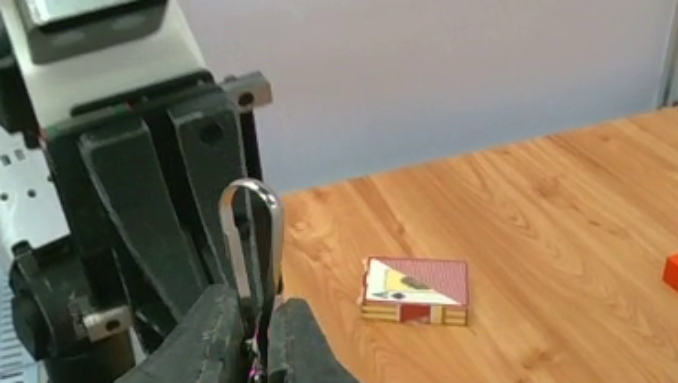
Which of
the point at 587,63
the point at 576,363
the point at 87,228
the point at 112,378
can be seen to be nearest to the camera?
the point at 87,228

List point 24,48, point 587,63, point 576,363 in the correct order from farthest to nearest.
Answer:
point 587,63, point 576,363, point 24,48

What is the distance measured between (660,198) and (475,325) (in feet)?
0.935

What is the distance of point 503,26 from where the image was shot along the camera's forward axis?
930mm

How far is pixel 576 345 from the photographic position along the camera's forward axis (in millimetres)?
647

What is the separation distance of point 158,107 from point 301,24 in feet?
2.029

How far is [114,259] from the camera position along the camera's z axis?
27.3 centimetres

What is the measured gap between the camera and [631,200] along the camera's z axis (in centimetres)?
82.3

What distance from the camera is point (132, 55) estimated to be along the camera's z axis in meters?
0.241

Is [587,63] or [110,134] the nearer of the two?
[110,134]

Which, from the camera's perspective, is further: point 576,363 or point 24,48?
point 576,363

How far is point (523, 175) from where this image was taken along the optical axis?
87.7 cm

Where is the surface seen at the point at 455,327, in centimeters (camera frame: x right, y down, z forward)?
(9.7, 11.5, 67.0)

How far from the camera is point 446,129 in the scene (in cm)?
97.3

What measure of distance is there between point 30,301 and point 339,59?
481 mm

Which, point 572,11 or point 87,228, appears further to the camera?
point 572,11

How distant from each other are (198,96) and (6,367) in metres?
0.481

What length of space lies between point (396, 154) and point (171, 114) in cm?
73.3

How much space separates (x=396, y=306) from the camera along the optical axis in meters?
0.669

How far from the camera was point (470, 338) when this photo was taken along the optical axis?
658 mm

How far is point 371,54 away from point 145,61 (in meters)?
0.664

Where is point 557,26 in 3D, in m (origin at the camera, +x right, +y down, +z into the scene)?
(0.258, -0.195, 0.955)

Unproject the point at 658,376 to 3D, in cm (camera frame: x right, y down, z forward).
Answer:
(24.5, 14.3, 61.6)
